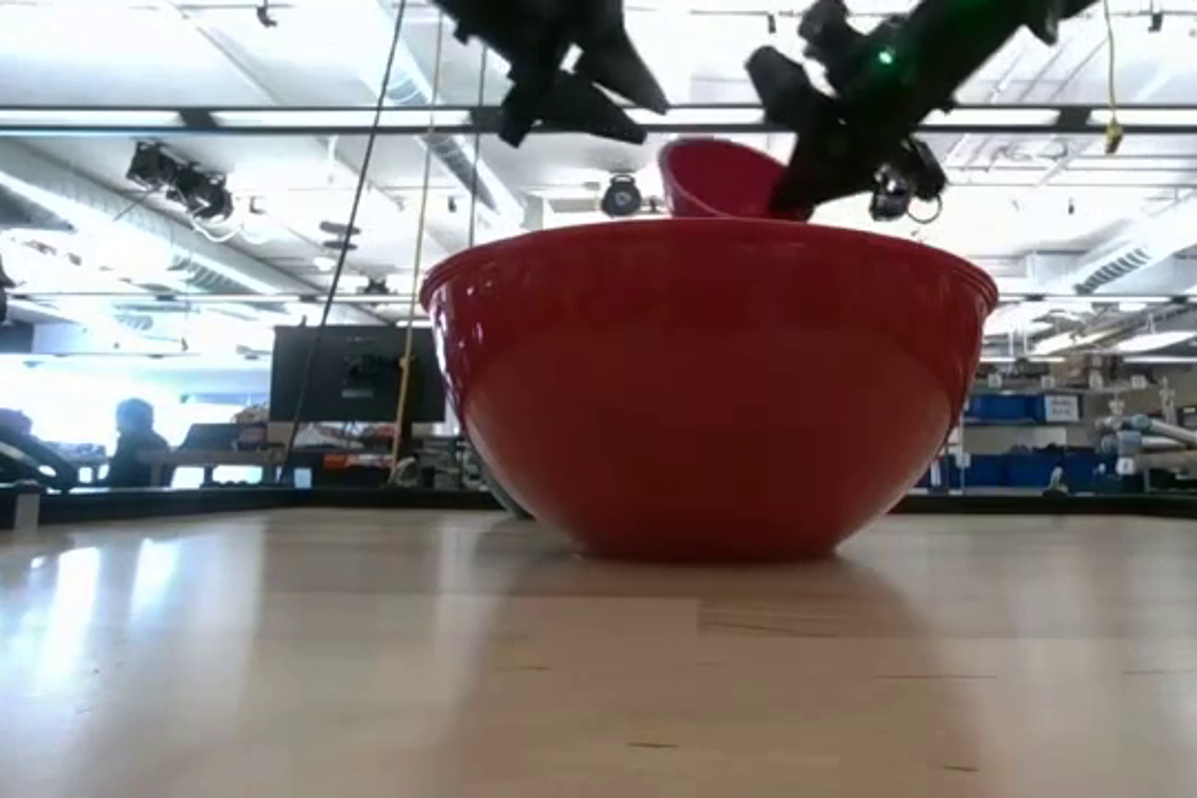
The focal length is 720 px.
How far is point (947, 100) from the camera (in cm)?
46.2
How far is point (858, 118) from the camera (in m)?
0.470
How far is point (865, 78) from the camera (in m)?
0.464
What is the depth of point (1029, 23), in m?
0.410
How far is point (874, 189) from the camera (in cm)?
51.7
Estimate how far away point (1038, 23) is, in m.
0.408
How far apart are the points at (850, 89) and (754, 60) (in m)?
0.069
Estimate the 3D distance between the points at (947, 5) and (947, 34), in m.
0.016
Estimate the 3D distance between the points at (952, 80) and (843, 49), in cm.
7.9
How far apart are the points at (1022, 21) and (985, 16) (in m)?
0.024
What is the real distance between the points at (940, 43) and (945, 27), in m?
0.008
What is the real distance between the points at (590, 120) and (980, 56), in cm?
26.9
